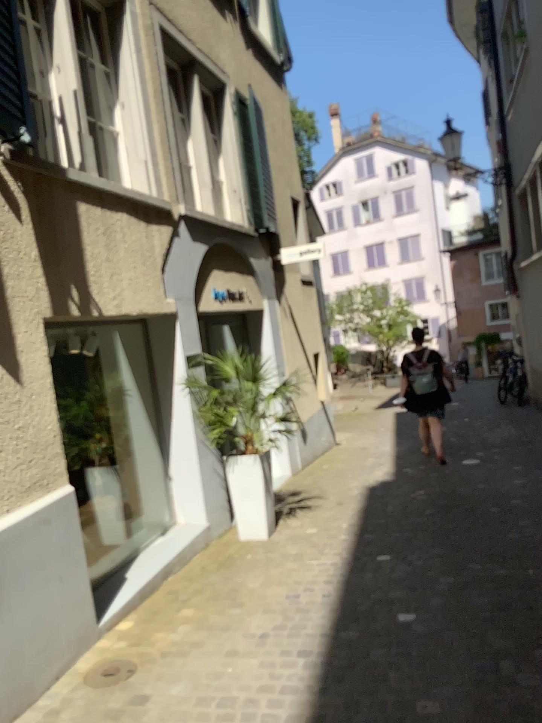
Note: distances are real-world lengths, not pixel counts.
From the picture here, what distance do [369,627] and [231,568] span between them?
1.34m

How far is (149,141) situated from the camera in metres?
4.81

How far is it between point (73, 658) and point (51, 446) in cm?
110

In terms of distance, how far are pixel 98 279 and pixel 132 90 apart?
181cm

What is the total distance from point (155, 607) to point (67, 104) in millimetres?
3338

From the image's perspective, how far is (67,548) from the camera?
10.5 ft

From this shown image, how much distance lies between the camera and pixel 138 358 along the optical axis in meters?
4.91

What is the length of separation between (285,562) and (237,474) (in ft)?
2.88

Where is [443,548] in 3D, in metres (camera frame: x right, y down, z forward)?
(1.19, 1.31, 4.14)

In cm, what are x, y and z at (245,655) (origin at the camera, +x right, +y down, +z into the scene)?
(-13, 146, 294)

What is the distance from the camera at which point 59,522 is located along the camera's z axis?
3.15m

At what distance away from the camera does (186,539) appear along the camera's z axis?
4.68m

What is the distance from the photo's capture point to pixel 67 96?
405 cm

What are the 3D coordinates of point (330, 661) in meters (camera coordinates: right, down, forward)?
(0.27, 1.42, 2.81)

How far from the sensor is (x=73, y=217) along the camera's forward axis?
361 cm

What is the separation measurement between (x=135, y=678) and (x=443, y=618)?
1579 mm

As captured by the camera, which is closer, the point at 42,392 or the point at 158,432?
the point at 42,392

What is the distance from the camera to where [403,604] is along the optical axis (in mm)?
3338

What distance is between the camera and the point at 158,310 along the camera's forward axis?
4.50m
